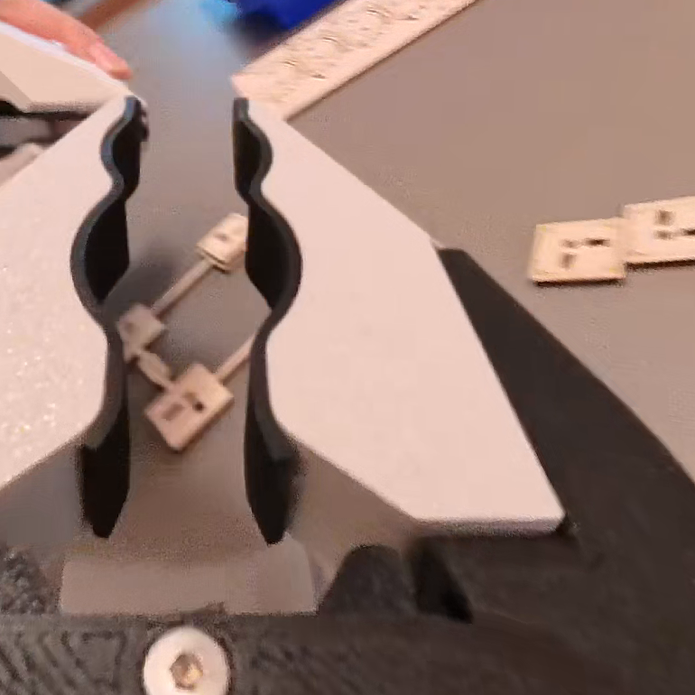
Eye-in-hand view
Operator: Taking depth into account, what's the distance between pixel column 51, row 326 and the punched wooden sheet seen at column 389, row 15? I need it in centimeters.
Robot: 35.8
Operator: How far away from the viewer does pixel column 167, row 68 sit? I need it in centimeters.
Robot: 51.1
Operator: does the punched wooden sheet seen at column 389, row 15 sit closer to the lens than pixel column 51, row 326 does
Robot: No
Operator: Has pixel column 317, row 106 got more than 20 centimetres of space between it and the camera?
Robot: Yes
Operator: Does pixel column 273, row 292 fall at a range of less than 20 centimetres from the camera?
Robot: Yes
